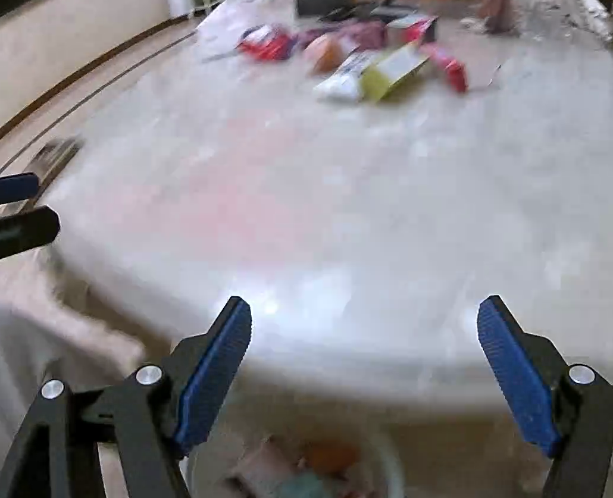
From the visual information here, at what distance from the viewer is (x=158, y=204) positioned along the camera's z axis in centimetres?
26.9

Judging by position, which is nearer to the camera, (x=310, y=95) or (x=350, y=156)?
(x=350, y=156)

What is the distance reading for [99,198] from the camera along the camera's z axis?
0.290 meters

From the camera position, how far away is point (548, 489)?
42 mm

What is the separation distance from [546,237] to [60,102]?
3.112 metres

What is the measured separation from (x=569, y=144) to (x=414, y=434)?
268mm

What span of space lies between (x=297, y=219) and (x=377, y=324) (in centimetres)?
9.1

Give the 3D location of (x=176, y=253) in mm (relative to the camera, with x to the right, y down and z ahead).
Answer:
(-86, 5, 231)

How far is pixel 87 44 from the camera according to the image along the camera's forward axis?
8.012 ft

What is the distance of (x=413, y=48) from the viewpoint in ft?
1.109

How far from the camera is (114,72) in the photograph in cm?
237.7

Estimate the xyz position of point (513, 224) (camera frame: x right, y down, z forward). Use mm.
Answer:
(128, -13, 202)

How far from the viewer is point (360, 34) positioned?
429 millimetres

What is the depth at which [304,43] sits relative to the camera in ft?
1.405

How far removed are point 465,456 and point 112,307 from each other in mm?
230

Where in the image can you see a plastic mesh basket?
(390, 486)

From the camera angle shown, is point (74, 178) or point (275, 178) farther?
point (74, 178)

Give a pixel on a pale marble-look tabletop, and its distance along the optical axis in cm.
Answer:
(360, 195), 24.1 cm
